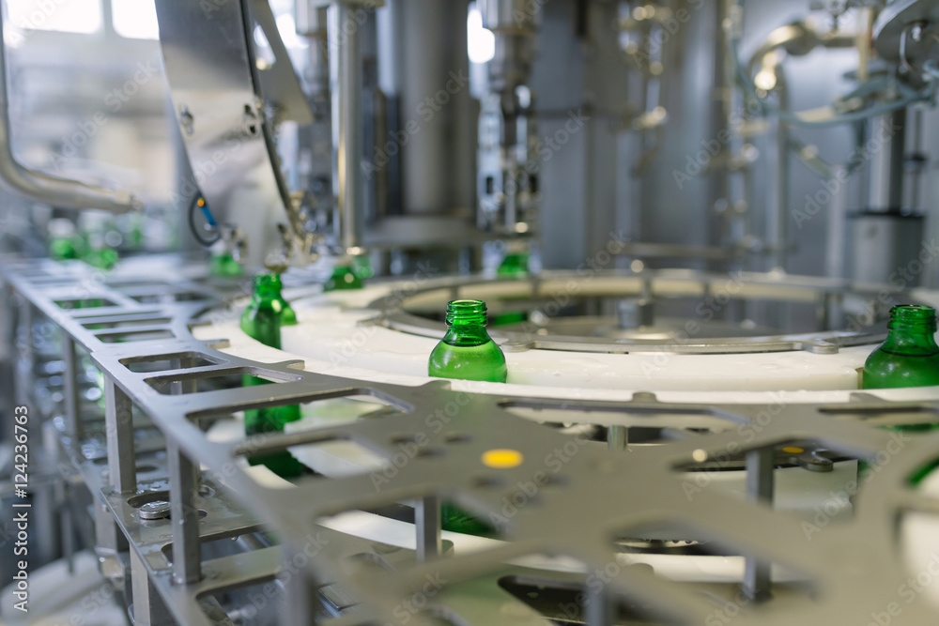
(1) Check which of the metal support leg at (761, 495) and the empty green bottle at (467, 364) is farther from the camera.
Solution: The empty green bottle
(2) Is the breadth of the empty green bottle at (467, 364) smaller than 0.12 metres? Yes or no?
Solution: Yes
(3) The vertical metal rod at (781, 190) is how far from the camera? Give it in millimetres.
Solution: 1761 millimetres
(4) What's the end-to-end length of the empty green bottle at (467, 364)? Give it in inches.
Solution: 7 inches
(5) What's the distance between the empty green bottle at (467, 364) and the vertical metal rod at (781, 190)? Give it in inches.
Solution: 44 inches
